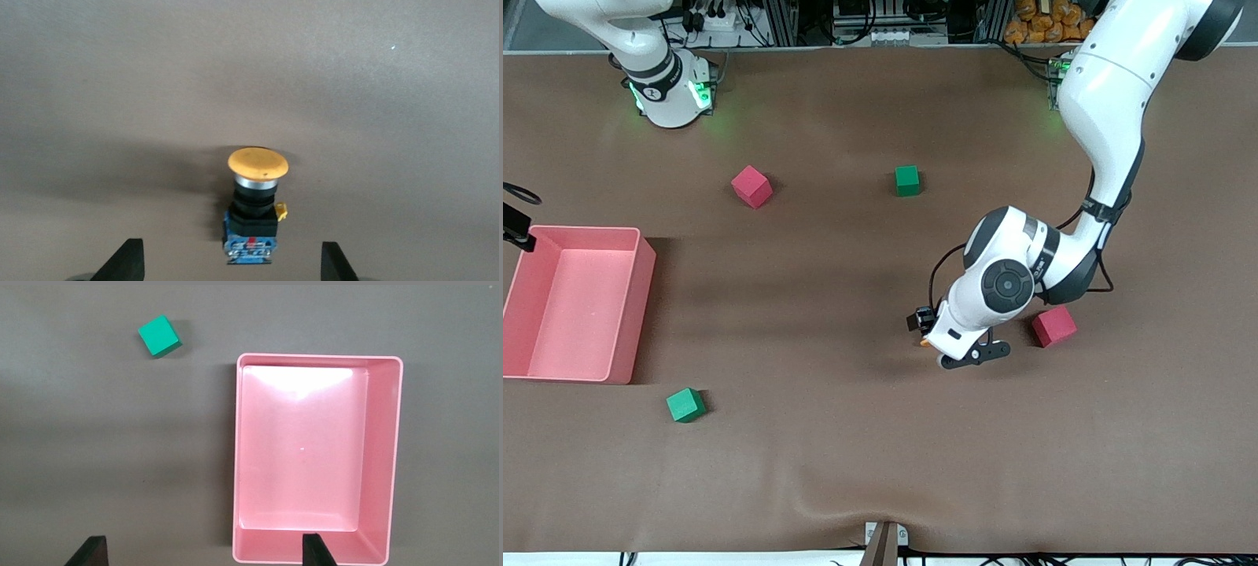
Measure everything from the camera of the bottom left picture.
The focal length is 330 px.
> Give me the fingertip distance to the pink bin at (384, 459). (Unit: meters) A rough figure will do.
0.44 m
